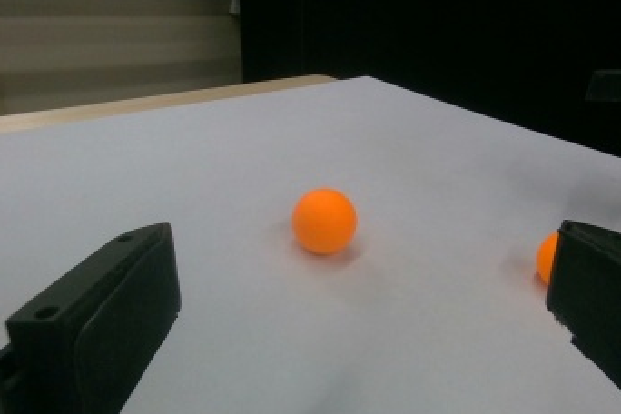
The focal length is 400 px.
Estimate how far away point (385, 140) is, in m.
0.427
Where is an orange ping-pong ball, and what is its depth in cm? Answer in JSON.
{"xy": [324, 216], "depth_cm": 22.8}
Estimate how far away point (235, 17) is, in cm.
171.2
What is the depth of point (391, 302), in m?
0.221
